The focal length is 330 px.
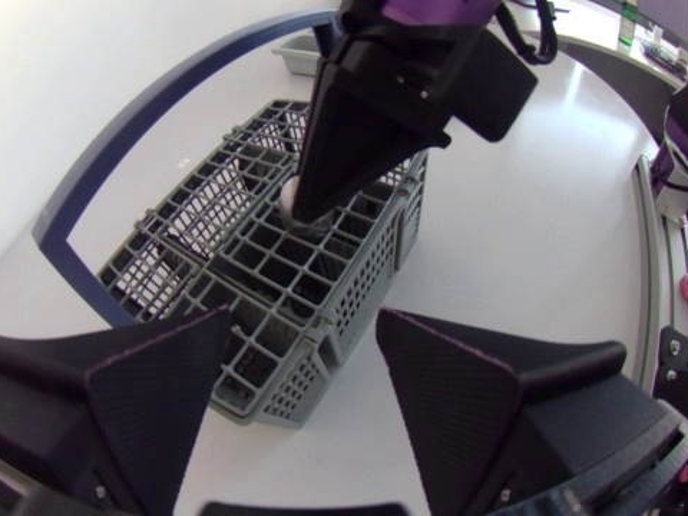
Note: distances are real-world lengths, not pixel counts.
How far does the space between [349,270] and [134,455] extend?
0.135 metres

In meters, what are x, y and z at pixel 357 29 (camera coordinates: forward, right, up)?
(0.104, 0.008, 0.088)

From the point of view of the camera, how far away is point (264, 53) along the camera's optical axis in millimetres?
623

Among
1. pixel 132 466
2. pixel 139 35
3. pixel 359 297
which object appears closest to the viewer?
pixel 132 466

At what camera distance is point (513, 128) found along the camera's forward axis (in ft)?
1.295

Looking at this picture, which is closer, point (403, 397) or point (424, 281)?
point (403, 397)

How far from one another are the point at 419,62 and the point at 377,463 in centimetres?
24.3

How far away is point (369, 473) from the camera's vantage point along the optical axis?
202 mm

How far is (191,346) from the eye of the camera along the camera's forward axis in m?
0.070

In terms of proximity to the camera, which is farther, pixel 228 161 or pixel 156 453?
pixel 228 161

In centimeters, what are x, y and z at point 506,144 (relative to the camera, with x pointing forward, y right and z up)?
(37.7, 22.2, 14.5)

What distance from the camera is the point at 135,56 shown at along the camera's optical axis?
46.9 centimetres

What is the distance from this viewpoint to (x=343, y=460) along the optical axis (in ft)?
0.686

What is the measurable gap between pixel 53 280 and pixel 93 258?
0.086 metres

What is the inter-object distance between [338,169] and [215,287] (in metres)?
0.090

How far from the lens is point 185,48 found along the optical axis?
1.843 ft

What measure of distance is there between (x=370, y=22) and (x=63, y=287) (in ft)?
1.504

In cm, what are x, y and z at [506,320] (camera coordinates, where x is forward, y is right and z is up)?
(25.6, 14.3, -5.6)

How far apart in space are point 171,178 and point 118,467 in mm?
445

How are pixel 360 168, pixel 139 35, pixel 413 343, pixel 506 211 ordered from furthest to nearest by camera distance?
pixel 139 35 > pixel 506 211 > pixel 360 168 > pixel 413 343

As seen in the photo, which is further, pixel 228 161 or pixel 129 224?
pixel 129 224

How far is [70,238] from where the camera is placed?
36.1 centimetres

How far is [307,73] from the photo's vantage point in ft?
1.690
